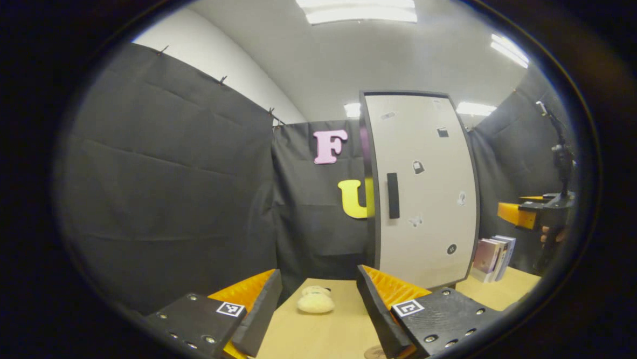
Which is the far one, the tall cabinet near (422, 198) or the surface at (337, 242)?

The surface at (337, 242)

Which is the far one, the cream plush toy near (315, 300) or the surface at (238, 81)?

The surface at (238, 81)

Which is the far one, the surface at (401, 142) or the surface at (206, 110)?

The surface at (206, 110)

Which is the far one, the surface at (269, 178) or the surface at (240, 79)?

The surface at (240, 79)

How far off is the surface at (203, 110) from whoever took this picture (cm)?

88.1 cm

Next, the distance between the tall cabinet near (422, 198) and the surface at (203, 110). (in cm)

134.3 cm

